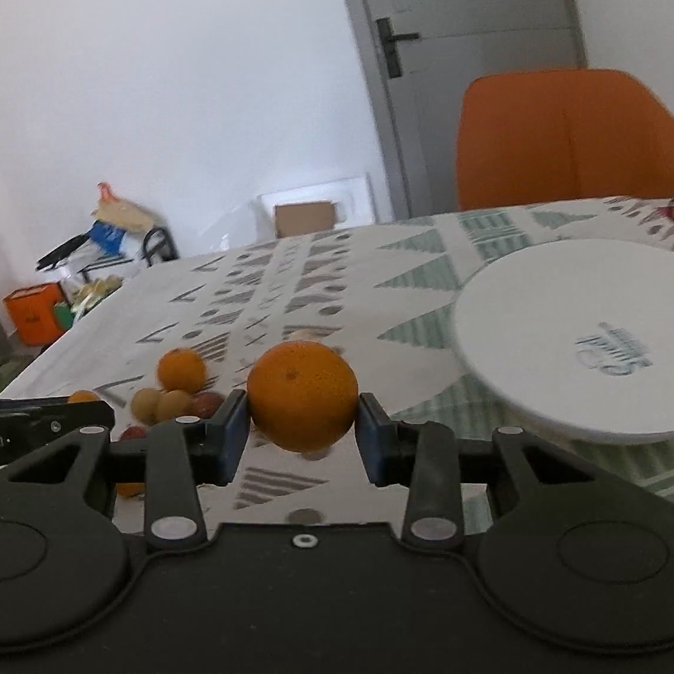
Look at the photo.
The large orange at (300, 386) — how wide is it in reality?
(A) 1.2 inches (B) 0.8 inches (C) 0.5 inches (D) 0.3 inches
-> A
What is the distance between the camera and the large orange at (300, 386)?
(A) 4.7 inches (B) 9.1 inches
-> A
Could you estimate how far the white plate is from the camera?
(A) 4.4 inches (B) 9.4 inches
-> B
